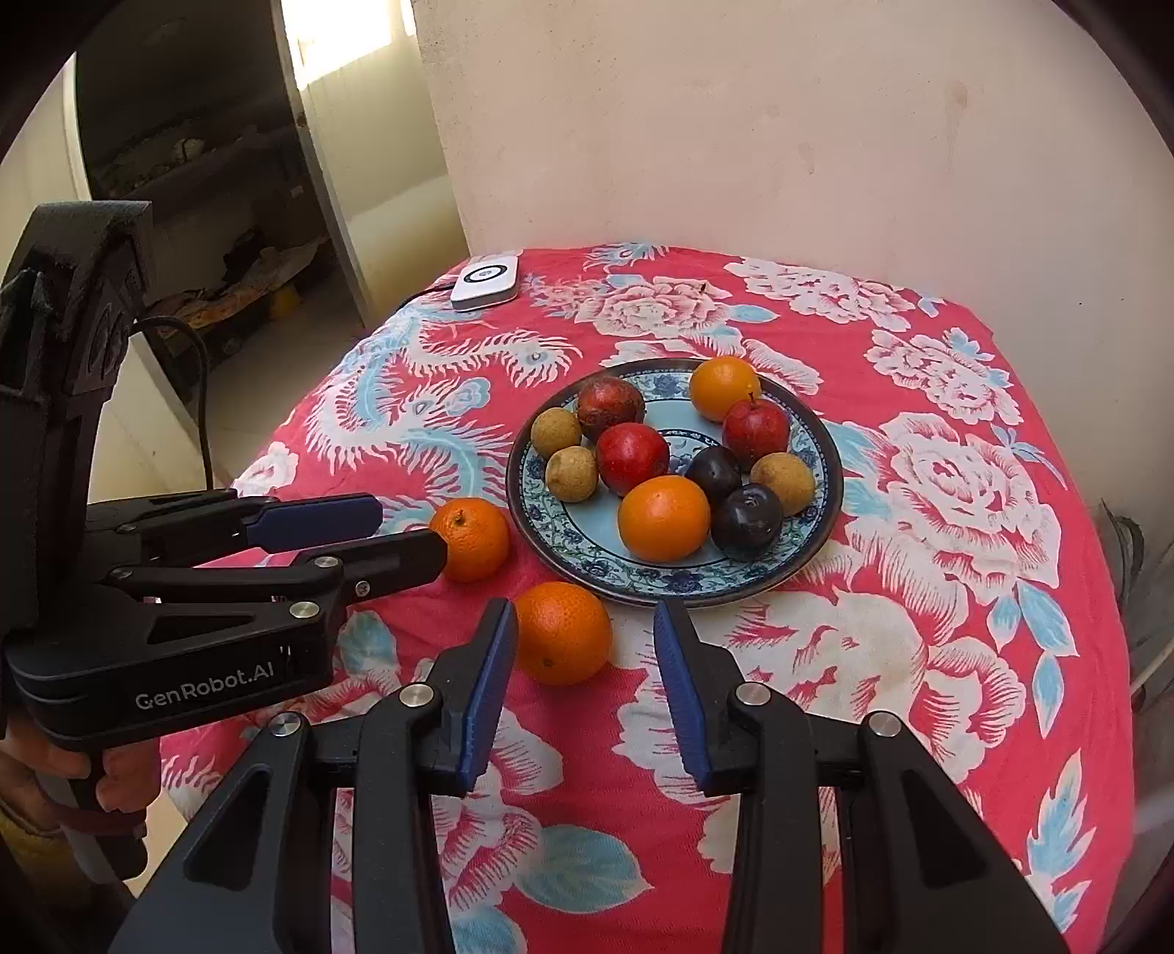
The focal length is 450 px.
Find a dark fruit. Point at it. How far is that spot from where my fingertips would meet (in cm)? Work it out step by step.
Where the fingertips would meet: pixel (591, 619), depth ≈ 12.9 cm
Dark fruit: pixel (748, 521), depth ≈ 15.0 cm
Forward = object depth - fingertip depth = 15.0 - 12.9 = 2.1 cm
Right of the fingertips ≈ 5.4 cm
Down from the fingertips ≈ -2.7 cm
Total distance = √(forward² + right² + down²) = √(2.1² + 5.4² + (-2.7)²) = 6.4 cm
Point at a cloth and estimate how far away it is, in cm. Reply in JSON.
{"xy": [955, 601], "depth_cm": 13.8}
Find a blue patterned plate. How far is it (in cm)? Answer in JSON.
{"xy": [577, 538], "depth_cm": 18.3}
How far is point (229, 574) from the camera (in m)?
0.09
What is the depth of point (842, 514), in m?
0.18
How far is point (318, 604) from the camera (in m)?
0.09
